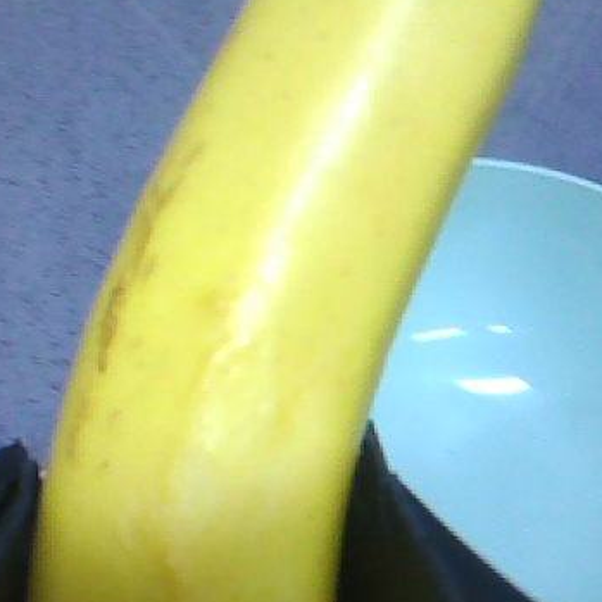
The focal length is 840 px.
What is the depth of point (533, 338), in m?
0.352
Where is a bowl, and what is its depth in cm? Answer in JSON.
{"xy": [564, 404], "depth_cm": 34.7}
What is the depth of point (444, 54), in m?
0.107
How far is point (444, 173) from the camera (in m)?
0.110
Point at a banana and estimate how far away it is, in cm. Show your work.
Position in the image: (264, 271)
Edge pixels: (94, 308), (373, 388)
Size in pixels = sqrt((373 - 94)^2 + (388 - 308)^2) = 290 px
Physical size ≈ 3.7 cm
Distance from the camera = focal length * physical size / size in pixels = 840 * 3.7 / 290 = 10.7 cm
